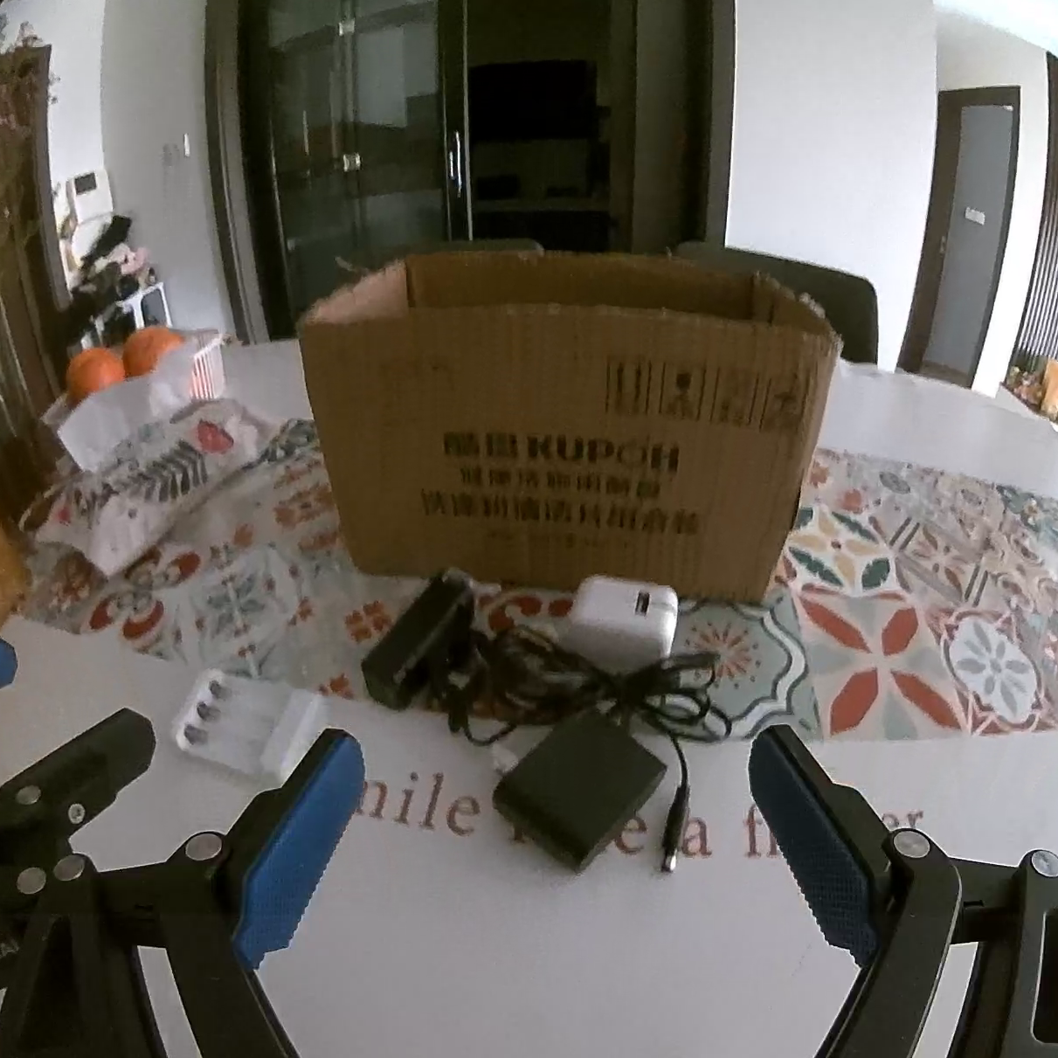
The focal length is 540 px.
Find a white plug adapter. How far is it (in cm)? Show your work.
Pixel: (621, 625)
Endpoints: (568, 617), (674, 634)
Size in pixels = √((674 − 568)² + (634 − 617)²) = 107 px
Real size ≈ 4.3 cm
Distance = focal length × real size / size in pixels = 540 × 4.3 / 107 = 21.7 cm
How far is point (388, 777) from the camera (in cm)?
20.6
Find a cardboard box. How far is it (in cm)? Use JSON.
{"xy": [548, 419], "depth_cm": 21.3}
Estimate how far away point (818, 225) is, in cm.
108.0
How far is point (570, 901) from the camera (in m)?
0.170
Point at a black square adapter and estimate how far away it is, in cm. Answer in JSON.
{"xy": [572, 794], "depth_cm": 17.0}
